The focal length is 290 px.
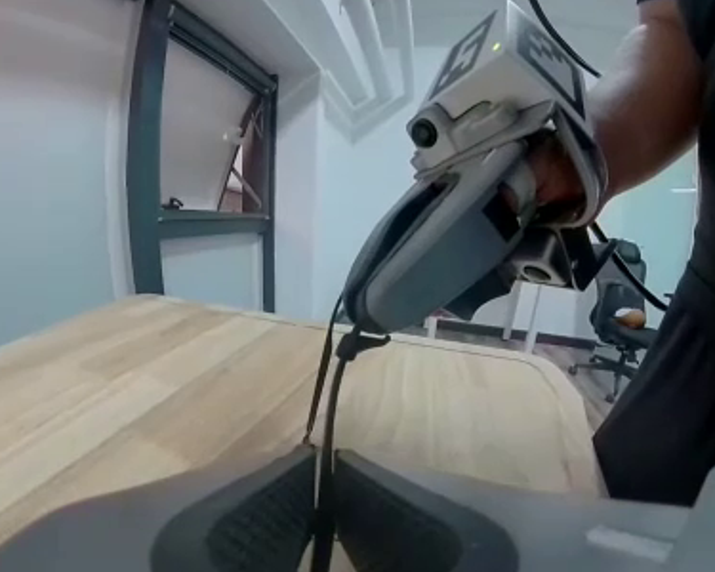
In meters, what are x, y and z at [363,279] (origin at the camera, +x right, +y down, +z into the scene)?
(0.003, -0.003, 0.137)

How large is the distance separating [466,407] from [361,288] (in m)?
0.202

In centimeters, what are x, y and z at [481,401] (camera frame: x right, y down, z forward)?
(13.0, 11.6, 27.3)

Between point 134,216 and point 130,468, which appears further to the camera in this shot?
point 134,216

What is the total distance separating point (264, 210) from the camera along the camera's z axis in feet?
5.690

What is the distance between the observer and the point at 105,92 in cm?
62.7

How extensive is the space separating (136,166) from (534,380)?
3.792 ft

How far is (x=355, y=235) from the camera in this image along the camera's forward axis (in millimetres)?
2787

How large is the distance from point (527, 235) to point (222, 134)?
1.731m

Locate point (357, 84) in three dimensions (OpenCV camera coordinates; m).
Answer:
(0.036, -1.696, 2.177)

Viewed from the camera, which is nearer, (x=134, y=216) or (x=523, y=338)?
(x=134, y=216)

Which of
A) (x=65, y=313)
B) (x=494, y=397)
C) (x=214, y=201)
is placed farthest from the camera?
(x=214, y=201)

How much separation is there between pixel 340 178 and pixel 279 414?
7.488 feet

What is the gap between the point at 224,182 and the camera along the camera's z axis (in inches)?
61.97

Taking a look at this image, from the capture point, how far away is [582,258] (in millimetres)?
151

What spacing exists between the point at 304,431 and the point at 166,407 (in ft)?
0.424

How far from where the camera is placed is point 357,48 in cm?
168.7

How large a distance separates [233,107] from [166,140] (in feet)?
1.785

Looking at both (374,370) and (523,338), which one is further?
(523,338)

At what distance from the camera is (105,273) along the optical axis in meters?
0.750

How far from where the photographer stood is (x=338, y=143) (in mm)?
2207

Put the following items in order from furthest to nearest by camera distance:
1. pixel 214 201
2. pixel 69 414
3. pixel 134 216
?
pixel 214 201 > pixel 134 216 > pixel 69 414

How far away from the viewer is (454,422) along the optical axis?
238 mm
